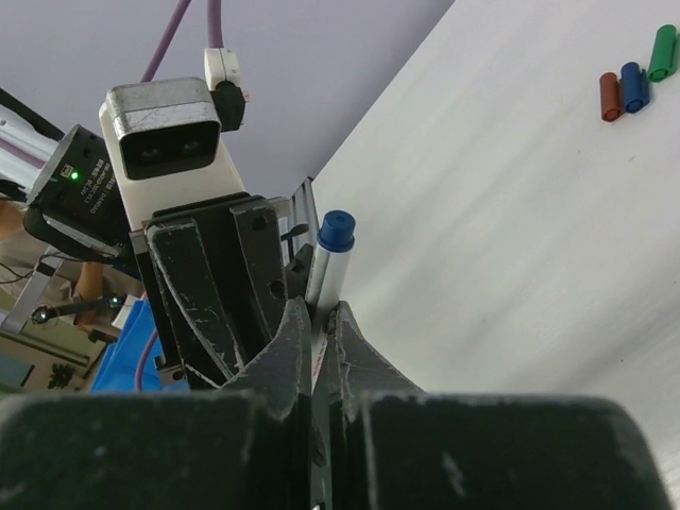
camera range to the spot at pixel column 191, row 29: 67.9 cm.
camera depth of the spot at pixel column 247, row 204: 22.2 cm.
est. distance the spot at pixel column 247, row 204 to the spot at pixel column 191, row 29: 58.2 cm.
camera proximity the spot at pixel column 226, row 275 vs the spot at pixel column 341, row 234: The spot at pixel column 341, row 234.
